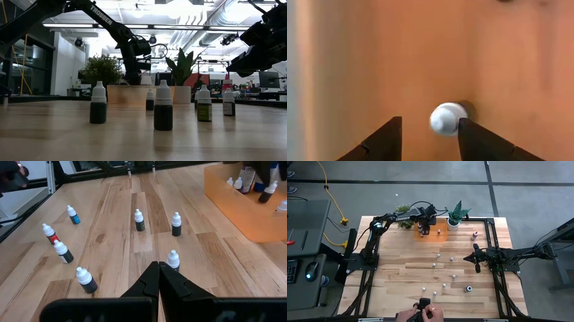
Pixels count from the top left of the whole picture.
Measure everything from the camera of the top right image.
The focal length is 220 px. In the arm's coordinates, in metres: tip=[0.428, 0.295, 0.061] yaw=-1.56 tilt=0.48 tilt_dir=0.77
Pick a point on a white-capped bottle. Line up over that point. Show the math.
White-capped bottle: at (447, 119)
Spot straight below the gripper: (440, 124)
Gap right in the picture ≈ 0.004 m
Gap up in the picture ≈ 0.003 m
Picture right, in the arm's axes = (cos(yaw), sin(yaw)) = (cos(-1.56), sin(-1.56)) = (0.011, -1.000)
Picture up, in the arm's axes = (-sin(yaw), cos(yaw)) = (1.000, 0.011)
Move = gap right × picture right + gap up × picture up = 0.004 × (0.011, -1.000) + 0.003 × (1.000, 0.011) = (0.003, -0.004) m
New position = tip + move = (0.428, 0.295) + (0.003, -0.004) = (0.431, 0.291) m
Distance to move = √(0.003² + (-0.004)²) = 0.005 m
Lined up already (within 0.02 m)? 0.005 < 0.02, so yes
